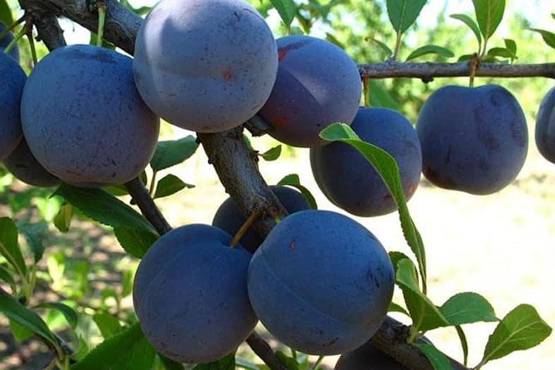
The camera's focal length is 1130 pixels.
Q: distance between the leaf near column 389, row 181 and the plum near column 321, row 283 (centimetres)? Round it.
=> 4
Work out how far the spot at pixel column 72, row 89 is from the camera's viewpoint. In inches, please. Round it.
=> 14
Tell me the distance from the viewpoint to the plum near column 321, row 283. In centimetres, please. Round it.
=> 35
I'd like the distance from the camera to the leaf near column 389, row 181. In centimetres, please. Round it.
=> 36
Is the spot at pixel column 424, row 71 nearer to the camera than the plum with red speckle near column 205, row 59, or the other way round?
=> plum with red speckle near column 205, row 59
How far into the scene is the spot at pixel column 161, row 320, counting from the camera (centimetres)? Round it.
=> 38
